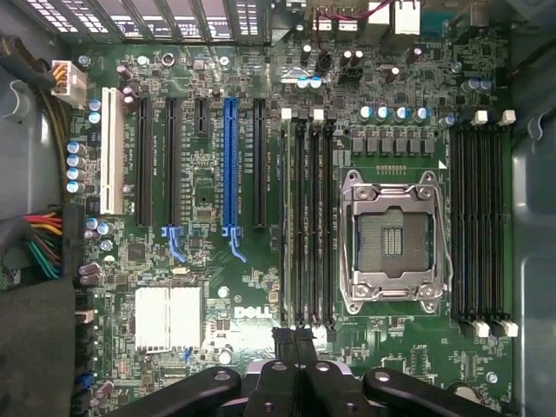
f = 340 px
[request] What distance is the motherboard @ column 408, row 356 from the camera at?
[reply] 248 mm.
[request] Camera distance of the spot at pixel column 439, row 275?
[reply] 247 mm.
[request] What's the z-distance of the spot at pixel column 426, row 353 from the camera?
[reply] 249 mm.
[request] Say how far the spot at pixel column 513, row 138 is from the spot at pixel column 439, row 275.
[reply] 119 mm.
